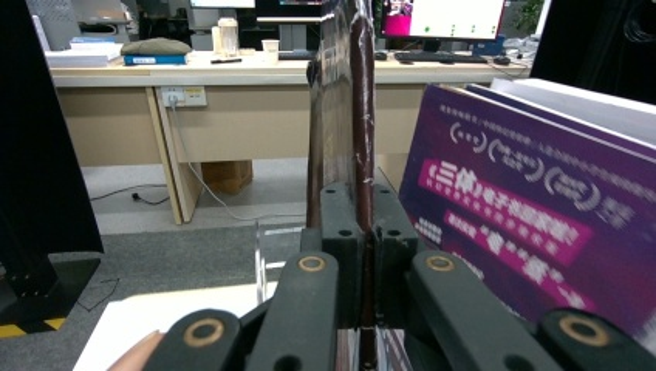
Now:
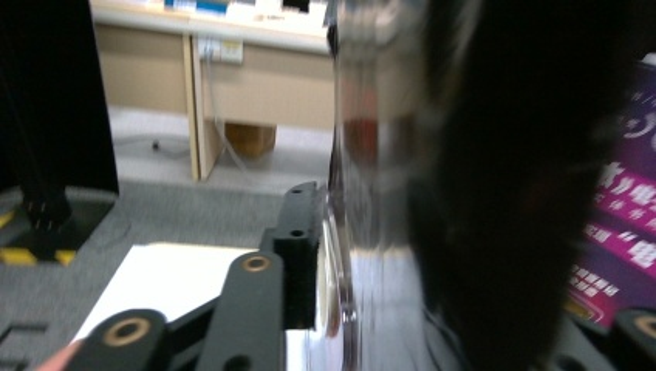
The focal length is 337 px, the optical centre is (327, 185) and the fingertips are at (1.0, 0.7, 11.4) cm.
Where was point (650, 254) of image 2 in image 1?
[499, 243]
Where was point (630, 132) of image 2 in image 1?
[475, 147]
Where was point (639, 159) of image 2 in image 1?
[484, 168]
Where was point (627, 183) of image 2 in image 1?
[479, 187]
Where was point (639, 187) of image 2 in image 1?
[487, 190]
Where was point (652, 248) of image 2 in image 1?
[499, 237]
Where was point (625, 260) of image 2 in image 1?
[487, 250]
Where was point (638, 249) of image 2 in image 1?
[492, 240]
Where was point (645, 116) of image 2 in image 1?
[481, 134]
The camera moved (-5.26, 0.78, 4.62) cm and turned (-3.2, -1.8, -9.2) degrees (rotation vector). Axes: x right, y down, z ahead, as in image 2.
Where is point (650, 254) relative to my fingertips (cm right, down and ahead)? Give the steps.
Same point in image 1: (499, 243)
Lens distortion: small
With the camera's turn undone = (499, 243) rotated by (3.2, 1.8, 9.2) degrees = (501, 252)
Shift in x = 501 − 650 = -149 px
Pixels from centre = 501 − 327 = 174 px
Depth = (focal length × move right − pixels from centre × move ahead) ÷ shift = (337 × (-5.26) − 174 × 4.62) ÷ (-149) = (-1772.62 − 803.88) ÷ (-149) = -2576.5 ÷ (-149) = 17.3 cm
Right of the camera = (x − centre x) × depth ÷ focal length = (650 − 327) × 17.3 ÷ 337 = 16.6 cm
Down from the camera = (y − centre y) × depth ÷ focal length = (254 − 185) × 17.3 ÷ 337 = 3.5 cm
From the fingertips = (right, down, depth) − fingertips = (16.6, 3.5, 17.3) − (1.0, 0.7, 11.4) = (15.6, 2.8, 5.9) cm
Is that point where the fingertips would close? no
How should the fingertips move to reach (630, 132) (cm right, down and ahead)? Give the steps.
Same point in image 1: (475, 147)
Lens distortion: small
With the camera's turn undone = (475, 147) rotated by (3.2, 1.8, 9.2) degrees = (495, 153)
Shift in x = 495 − 630 = -135 px
Pixels from centre = 495 − 327 = 168 px
Depth = (focal length × move right − pixels from centre × move ahead) ÷ shift = (337 × (-5.26) − 168 × 4.62) ÷ (-135) = (-1772.62 − 776.16) ÷ (-135) = -2548.78 ÷ (-135) = 18.9 cm
Right of the camera ≈ 17.2 cm
Down from the camera ≈ -3.1 cm
From the fingertips = (right, down, depth) − fingertips = (17.2, -3.1, 18.9) − (1.0, 0.7, 11.4) = (16.2, -3.8, 7.5) cm
Is that point where the fingertips would close? no
